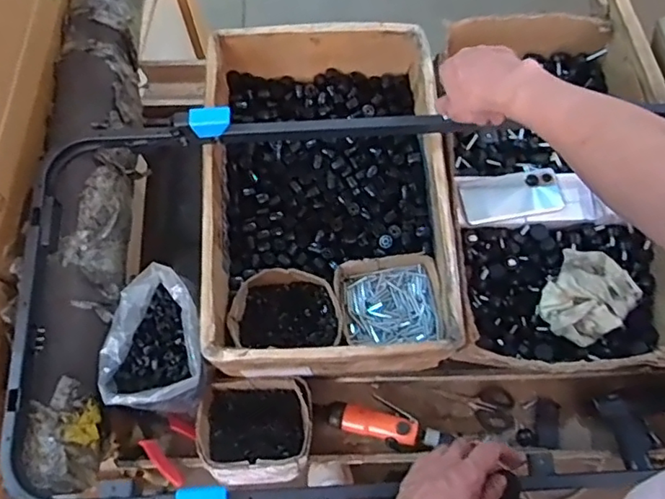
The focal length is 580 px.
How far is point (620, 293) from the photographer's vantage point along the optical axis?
826mm

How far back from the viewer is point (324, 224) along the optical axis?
94.5 centimetres

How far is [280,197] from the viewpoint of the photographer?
952 mm

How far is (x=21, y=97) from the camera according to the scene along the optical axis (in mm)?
811

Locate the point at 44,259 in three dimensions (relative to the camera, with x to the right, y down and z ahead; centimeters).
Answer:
(-37.8, 1.3, 75.5)

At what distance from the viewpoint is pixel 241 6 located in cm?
194.5

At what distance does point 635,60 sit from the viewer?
908mm

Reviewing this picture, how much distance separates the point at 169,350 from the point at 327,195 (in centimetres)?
35.3

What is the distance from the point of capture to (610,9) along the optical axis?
96.4 cm

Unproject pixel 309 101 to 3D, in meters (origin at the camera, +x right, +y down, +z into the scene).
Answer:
(-0.040, -0.253, 0.984)

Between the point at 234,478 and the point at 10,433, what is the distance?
0.306 meters

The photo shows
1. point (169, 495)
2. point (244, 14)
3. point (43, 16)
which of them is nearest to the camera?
point (169, 495)

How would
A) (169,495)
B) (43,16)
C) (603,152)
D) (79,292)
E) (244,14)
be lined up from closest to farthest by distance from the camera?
(603,152)
(169,495)
(79,292)
(43,16)
(244,14)

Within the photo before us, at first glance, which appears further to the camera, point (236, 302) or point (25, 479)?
point (236, 302)

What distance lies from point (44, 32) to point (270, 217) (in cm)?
43.4

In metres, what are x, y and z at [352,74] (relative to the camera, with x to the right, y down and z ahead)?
(0.035, -0.308, 1.016)

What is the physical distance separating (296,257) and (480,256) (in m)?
0.294

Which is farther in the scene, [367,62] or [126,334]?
[367,62]

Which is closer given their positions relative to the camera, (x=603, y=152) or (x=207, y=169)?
(x=603, y=152)

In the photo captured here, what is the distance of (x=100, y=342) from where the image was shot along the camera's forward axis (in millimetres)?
774

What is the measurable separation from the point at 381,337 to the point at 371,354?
0.139 metres

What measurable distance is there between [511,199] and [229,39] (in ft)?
1.692

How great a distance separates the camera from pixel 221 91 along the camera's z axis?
0.928 metres
